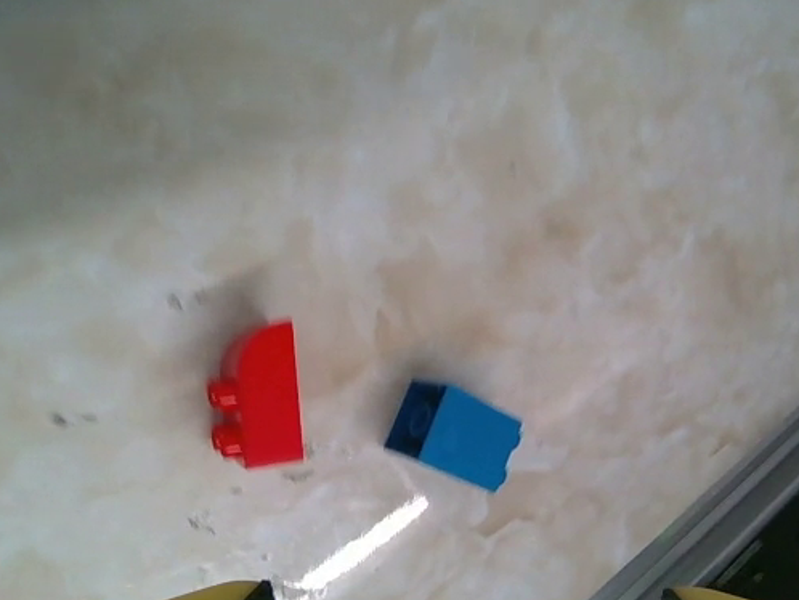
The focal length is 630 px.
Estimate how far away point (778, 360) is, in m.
0.393
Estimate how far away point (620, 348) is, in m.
0.323
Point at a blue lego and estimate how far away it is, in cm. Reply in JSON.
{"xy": [446, 429], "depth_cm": 23.8}
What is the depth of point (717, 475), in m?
0.369
